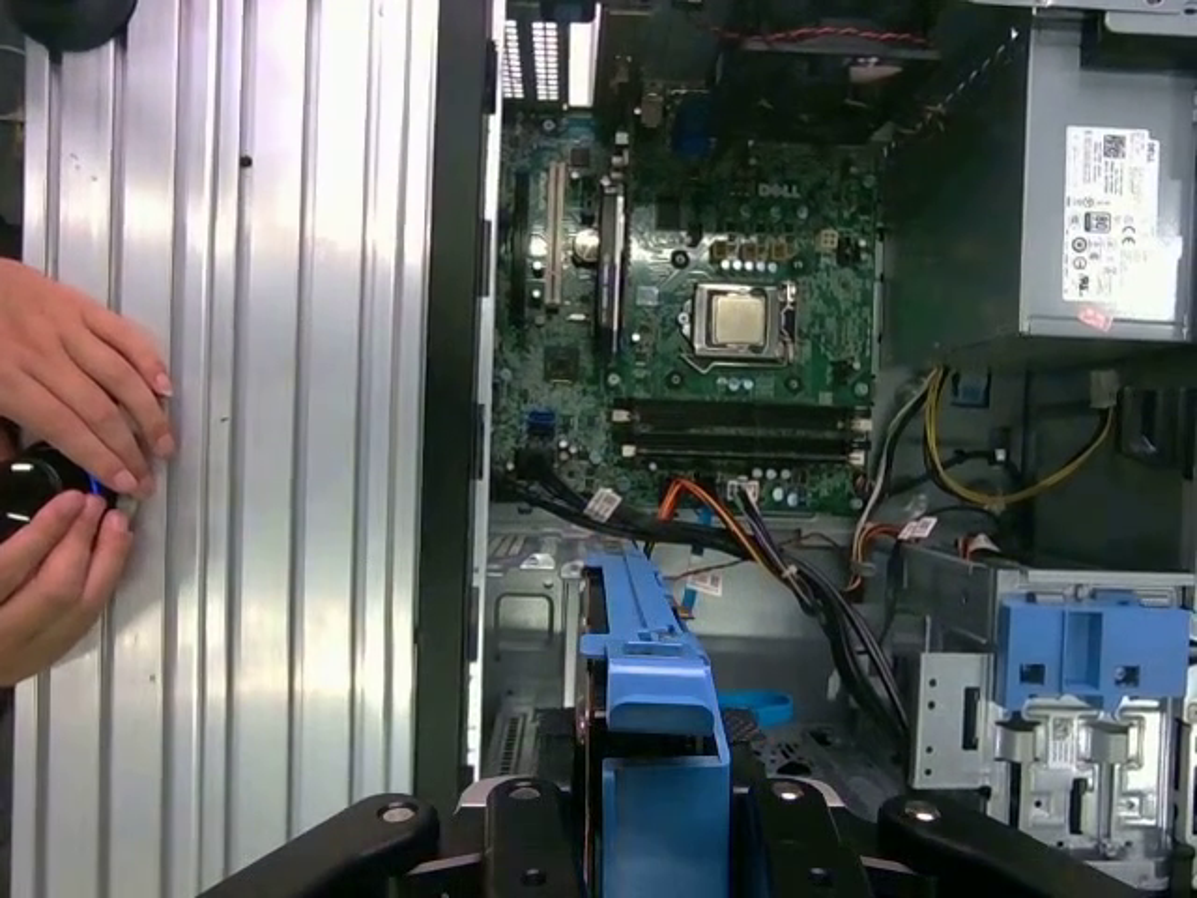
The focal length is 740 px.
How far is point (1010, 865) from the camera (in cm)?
9.8
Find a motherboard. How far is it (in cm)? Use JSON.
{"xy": [687, 332], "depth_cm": 46.6}
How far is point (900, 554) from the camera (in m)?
0.411
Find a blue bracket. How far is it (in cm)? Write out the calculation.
Position in the image: (1104, 650)
Endpoints: (1092, 597), (1092, 706)
Size in the image = 706 − 597 = 109 px
Real size ≈ 4.9 cm
Depth = focal length × real size / size in the image = 740 × 4.9 / 109 = 33.3 cm
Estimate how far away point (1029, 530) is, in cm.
46.3
